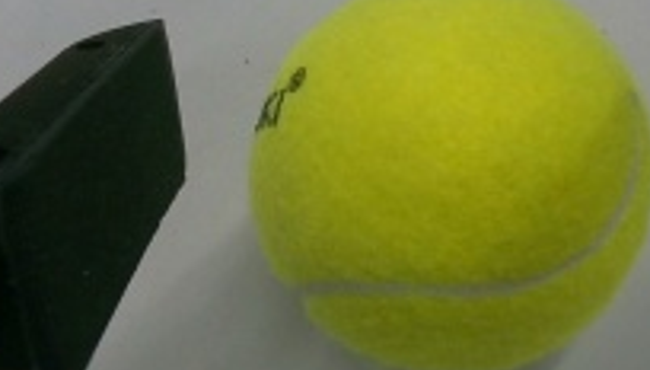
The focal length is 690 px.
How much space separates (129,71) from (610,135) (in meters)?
0.063

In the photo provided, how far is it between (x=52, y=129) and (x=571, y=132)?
61mm

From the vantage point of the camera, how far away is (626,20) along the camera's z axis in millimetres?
162

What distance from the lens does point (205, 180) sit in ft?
0.489

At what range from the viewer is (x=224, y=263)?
0.144 meters

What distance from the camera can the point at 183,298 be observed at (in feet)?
0.466

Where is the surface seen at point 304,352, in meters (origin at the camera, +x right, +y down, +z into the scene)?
(-0.003, 0.032, 0.139)

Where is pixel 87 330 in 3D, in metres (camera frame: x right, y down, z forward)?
(-0.025, 0.016, 0.081)

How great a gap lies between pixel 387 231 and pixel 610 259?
3.3 centimetres

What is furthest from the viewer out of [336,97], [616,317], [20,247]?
[616,317]

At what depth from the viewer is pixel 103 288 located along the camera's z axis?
84 millimetres

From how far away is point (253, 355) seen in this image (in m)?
0.139

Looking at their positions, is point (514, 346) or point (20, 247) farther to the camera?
point (514, 346)

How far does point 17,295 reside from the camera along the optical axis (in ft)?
0.236

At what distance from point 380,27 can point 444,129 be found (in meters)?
0.019

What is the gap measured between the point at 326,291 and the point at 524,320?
28mm

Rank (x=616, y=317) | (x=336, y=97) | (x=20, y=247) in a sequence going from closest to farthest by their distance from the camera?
(x=20, y=247)
(x=336, y=97)
(x=616, y=317)

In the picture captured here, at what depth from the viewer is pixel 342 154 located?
0.300 feet

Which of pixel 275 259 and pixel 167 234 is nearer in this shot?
pixel 275 259

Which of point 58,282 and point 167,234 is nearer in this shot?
point 58,282

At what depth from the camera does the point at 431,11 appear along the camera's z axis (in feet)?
0.307

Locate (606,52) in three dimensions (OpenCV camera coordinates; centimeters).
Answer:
(4.2, -2.0, 9.8)
